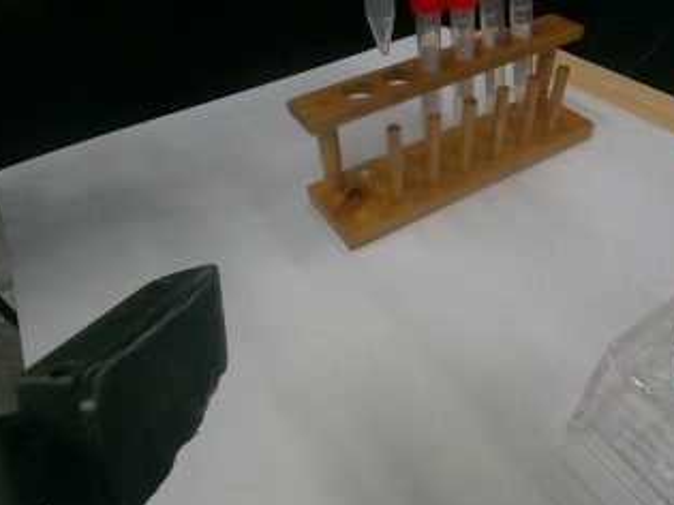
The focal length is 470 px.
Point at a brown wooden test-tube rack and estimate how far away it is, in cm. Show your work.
Position in the image: (375, 197)
Edges: (324, 173), (562, 93)
Apparent size = √((562 − 324)² + (173 − 93)²) = 251 px
Physical size ≈ 19.1 cm
Depth = focal length × physical size ÷ apparent size = 470 × 19.1 ÷ 251 = 35.8 cm
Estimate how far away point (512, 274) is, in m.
0.30
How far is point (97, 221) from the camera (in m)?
0.35
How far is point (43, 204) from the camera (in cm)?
36.5
